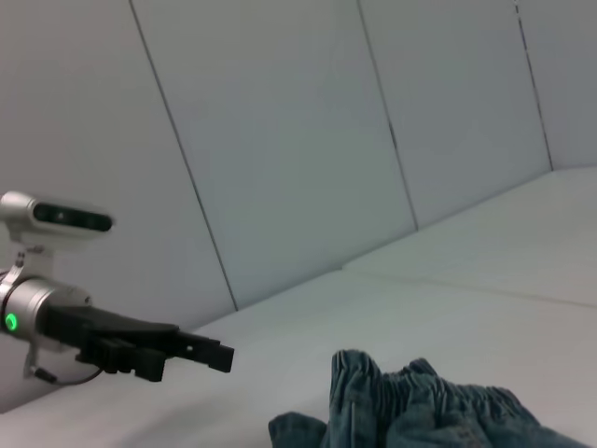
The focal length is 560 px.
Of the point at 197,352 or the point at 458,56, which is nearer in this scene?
the point at 197,352

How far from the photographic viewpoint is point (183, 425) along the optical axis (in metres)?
0.575

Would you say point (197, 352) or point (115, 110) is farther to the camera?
point (115, 110)

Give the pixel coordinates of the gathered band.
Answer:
(466, 399)

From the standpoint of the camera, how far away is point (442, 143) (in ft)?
3.595

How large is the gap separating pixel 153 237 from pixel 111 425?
0.309 m

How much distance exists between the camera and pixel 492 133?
3.771ft

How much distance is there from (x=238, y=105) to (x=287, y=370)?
0.459 metres

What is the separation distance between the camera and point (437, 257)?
0.882 m

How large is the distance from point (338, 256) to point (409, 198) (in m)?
0.186

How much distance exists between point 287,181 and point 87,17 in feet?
1.263

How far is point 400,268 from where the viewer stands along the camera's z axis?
0.880 meters

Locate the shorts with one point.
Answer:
[420, 411]

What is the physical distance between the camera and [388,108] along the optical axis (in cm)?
103.7

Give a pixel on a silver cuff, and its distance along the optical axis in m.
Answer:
(23, 308), 0.480 m

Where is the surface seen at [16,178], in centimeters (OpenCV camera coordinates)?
(-39.1, -6.3, 77.3)

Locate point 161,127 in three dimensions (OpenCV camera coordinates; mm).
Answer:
(-215, -148, 855)

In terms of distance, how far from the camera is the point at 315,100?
38.17 inches

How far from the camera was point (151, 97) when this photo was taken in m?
0.845

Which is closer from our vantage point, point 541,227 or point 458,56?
point 541,227
